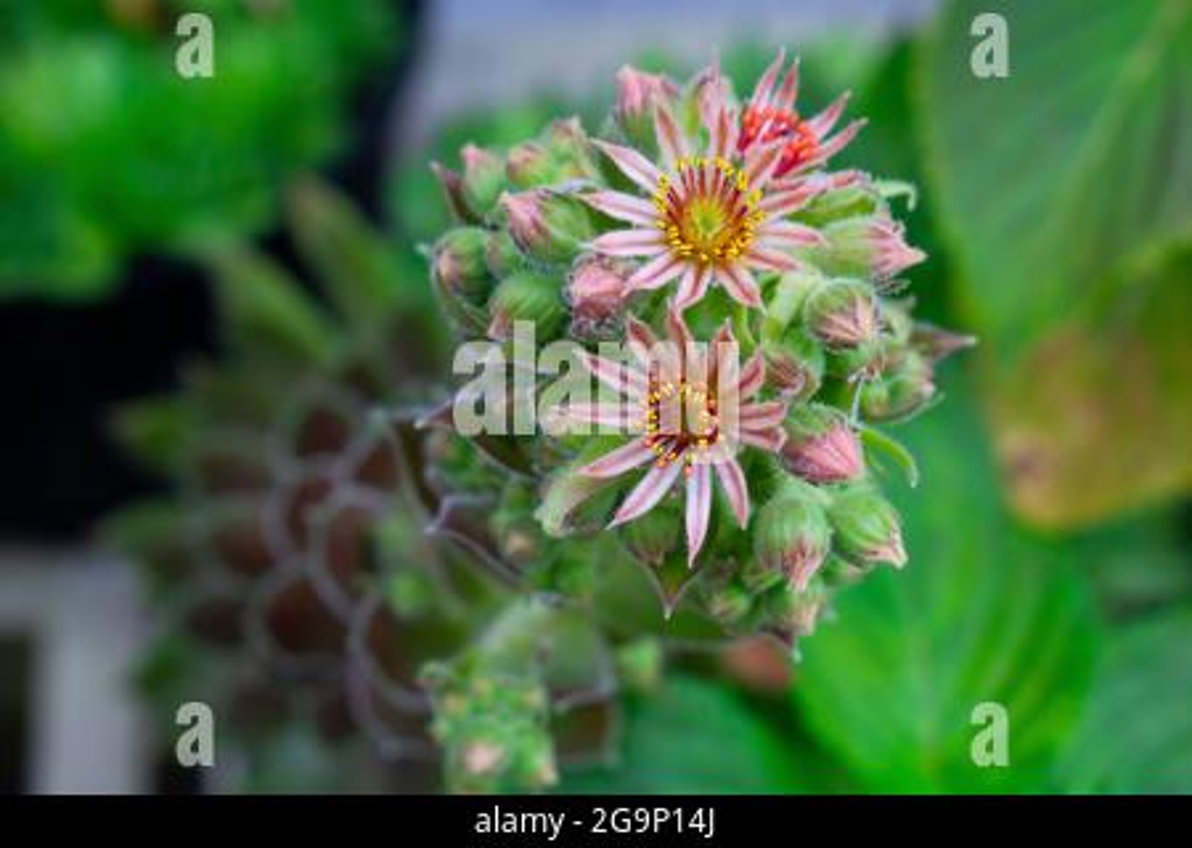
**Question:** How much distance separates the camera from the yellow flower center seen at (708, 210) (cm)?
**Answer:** Around 27.5cm

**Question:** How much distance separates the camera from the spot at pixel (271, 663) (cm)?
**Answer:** Around 39.8cm

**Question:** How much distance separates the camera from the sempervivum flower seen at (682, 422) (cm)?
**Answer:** Around 27.0cm

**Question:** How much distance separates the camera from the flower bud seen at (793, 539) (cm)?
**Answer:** Around 27.2cm

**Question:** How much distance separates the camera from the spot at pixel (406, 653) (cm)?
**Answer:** Around 35.4cm

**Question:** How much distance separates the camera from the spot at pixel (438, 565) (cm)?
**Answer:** Around 34.4cm

